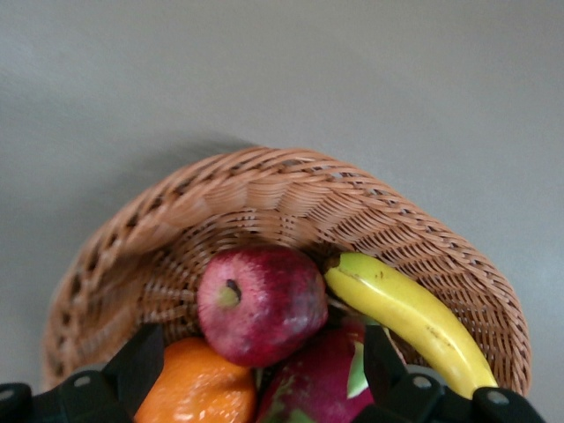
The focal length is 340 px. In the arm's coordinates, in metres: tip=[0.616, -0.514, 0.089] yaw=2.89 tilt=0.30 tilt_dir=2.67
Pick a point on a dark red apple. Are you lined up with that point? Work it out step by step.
Dark red apple: pixel (259, 304)
Where the gripper would land: (257, 331)
Error right in the picture ≈ 0.003 m
Error up in the picture ≈ 0.014 m
Picture right, in the arm's axes = (cos(yaw), sin(yaw)) = (cos(2.89), sin(2.89)) = (-0.969, 0.249)
Picture up, in the arm's axes = (-sin(yaw), cos(yaw)) = (-0.249, -0.969)
Move = error right × picture right + error up × picture up = 0.003 × (-0.969, 0.249) + 0.014 × (-0.249, -0.969) = (-0.006, -0.013) m
Target = tip + move = (0.616, -0.514) + (-0.006, -0.013) = (0.610, -0.527) m
Distance to move = √((-0.006)² + (-0.013)²) = 0.014 m
Lined up (within 0.02 m)? 0.014 < 0.02, so yes
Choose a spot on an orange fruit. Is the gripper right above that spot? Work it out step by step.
Orange fruit: pixel (197, 388)
Where the gripper would land: (257, 331)
Error right in the picture ≈ -0.031 m
Error up in the picture ≈ -0.035 m
Picture right, in the arm's axes = (cos(yaw), sin(yaw)) = (cos(2.89), sin(2.89)) = (-0.969, 0.249)
Picture up, in the arm's axes = (-sin(yaw), cos(yaw)) = (-0.249, -0.969)
Move = error right × picture right + error up × picture up = -0.031 × (-0.969, 0.249) + (-0.035) × (-0.249, -0.969) = (0.039, 0.026) m
Target = tip + move = (0.616, -0.514) + (0.039, 0.026) = (0.655, -0.488) m
Distance to move = √(0.039² + 0.026²) = 0.047 m
Lined up (within 0.02 m)? 0.047 ≥ 0.02, so no
